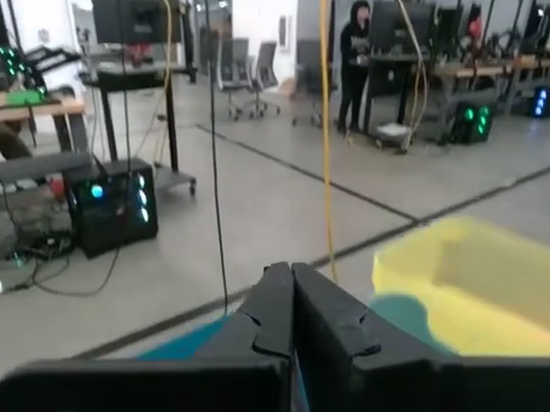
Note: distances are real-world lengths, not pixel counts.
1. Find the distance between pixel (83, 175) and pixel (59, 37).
2.61 meters
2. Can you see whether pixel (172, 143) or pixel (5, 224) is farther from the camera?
Pixel (172, 143)
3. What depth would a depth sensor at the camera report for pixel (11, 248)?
2.17 meters
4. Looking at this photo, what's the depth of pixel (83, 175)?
2.09 meters
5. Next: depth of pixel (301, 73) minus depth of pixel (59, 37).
1.62 meters
